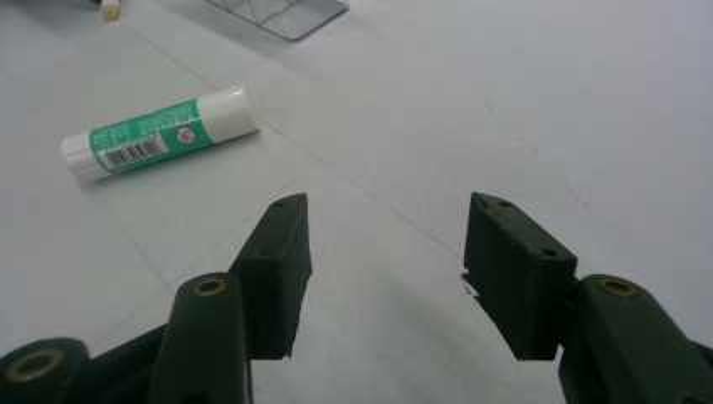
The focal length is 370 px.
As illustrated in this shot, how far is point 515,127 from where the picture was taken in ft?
0.621

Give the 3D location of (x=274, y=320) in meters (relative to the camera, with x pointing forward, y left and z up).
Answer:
(0.074, 0.016, -0.024)

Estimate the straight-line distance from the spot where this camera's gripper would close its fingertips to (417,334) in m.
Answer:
0.052

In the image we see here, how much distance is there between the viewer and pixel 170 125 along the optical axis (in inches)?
7.31

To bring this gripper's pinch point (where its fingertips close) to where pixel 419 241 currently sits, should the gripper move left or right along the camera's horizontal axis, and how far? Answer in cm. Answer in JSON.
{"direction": "right", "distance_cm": 1.9}

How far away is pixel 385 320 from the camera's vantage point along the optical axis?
0.141 m

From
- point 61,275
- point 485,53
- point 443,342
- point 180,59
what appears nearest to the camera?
point 443,342

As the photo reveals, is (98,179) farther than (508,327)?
Yes

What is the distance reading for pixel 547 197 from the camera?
0.537 ft

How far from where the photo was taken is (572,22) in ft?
0.764

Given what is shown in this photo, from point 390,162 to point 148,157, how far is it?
0.126 metres

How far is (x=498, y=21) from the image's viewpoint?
24.3 centimetres

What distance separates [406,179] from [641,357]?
132 mm

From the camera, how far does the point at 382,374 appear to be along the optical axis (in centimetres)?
13.1

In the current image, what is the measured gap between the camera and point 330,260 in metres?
0.158

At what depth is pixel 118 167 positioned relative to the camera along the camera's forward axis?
189 mm

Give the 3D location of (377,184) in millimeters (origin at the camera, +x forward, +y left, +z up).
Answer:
(179, -11, 8)

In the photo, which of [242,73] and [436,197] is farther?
[242,73]

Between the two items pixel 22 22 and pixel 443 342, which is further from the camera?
pixel 22 22

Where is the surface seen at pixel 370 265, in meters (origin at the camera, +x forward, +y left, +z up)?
(0.155, -0.006, -0.027)

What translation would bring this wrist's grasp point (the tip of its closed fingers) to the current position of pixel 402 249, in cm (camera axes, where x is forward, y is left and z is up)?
(4.5, -1.1, -1.4)

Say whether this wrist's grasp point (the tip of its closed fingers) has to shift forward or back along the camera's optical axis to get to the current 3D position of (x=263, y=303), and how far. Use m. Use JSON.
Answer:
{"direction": "back", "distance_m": 0.040}

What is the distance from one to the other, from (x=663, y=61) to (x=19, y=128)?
396mm

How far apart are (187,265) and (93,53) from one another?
22.5cm

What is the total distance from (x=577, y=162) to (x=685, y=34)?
12.6 cm

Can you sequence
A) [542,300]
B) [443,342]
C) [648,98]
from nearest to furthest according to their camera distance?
[542,300] < [443,342] < [648,98]

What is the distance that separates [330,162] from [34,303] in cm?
14.9
